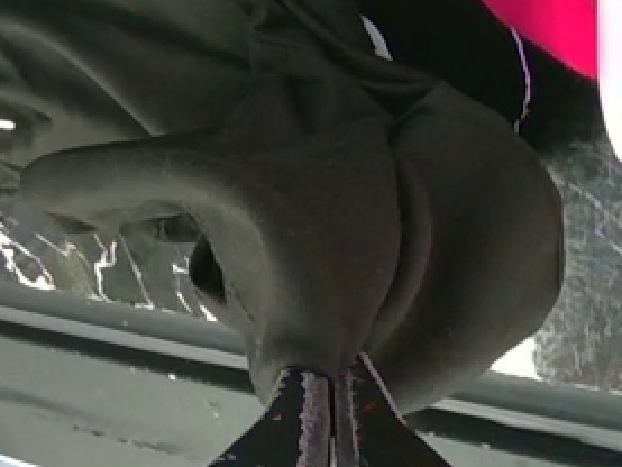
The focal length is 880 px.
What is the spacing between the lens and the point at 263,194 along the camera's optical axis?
16.1cm

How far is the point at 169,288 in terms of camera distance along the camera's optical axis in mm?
386

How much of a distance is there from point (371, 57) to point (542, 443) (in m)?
0.177

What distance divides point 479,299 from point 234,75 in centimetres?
11.1

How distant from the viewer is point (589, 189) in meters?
0.256

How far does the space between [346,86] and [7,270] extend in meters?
0.264

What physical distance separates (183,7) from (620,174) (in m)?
0.137

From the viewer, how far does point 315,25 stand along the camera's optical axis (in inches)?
9.76

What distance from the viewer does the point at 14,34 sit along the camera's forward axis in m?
0.276

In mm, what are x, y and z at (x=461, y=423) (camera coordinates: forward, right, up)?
(356, 62, -78)

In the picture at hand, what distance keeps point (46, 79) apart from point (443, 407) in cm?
20.0

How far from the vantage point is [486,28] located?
239 millimetres

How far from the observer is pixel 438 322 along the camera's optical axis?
0.627ft

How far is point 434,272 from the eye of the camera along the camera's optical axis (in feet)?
0.622

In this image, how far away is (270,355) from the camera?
13.8 centimetres

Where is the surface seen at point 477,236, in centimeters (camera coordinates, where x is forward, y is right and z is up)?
(19.8, 3.8, -0.1)

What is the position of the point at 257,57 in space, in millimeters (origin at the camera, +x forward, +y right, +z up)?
(256, -15, 51)
